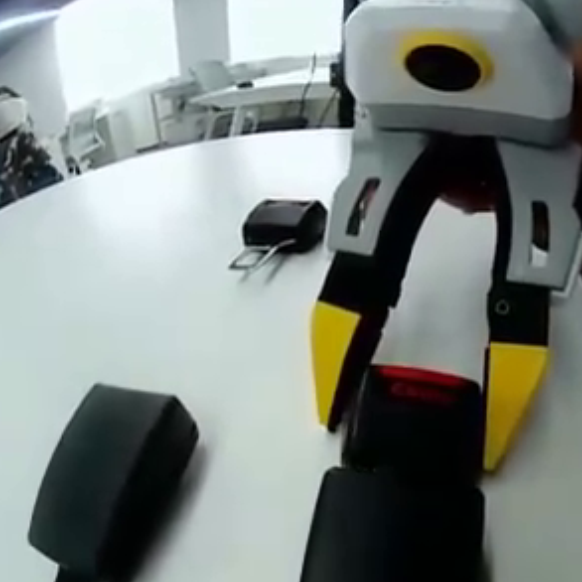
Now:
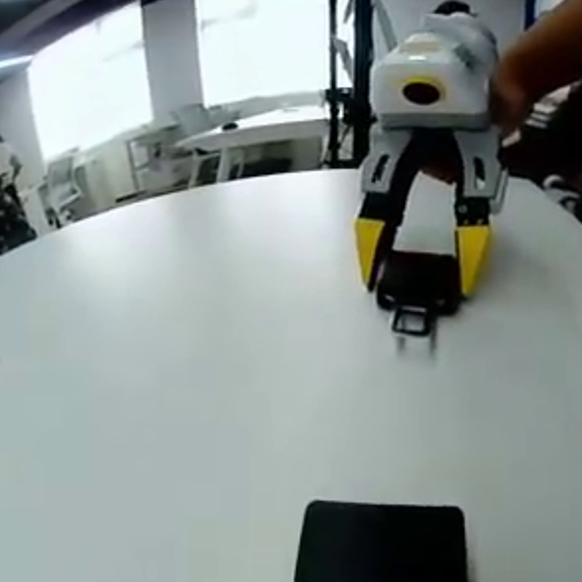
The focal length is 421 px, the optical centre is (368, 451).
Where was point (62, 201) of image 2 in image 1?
[83, 150]
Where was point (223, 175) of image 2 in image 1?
[236, 131]
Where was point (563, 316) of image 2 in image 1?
[425, 249]
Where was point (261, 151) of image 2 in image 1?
[278, 110]
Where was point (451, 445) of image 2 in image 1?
[243, 349]
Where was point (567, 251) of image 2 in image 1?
hidden
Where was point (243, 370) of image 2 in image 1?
[128, 296]
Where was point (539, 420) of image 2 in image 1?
hidden
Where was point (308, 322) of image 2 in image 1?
[190, 258]
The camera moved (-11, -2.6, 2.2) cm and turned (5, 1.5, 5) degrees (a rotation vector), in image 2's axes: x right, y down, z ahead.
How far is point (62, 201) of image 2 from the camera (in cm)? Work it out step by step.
In image 1: (83, 150)
Lens distortion: too large to triangulate
Depth by eye ≈ 247.0 cm
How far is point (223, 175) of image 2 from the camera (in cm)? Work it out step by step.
In image 1: (236, 131)
Lens distortion: too large to triangulate
Depth by eye ≈ 154.0 cm
